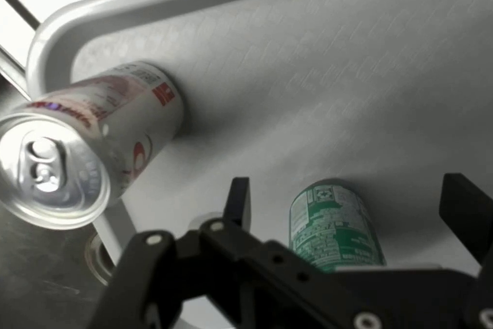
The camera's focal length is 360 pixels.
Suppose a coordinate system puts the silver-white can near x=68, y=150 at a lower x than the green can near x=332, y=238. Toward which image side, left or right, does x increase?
right
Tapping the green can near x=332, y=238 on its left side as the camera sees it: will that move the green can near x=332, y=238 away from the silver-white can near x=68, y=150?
yes
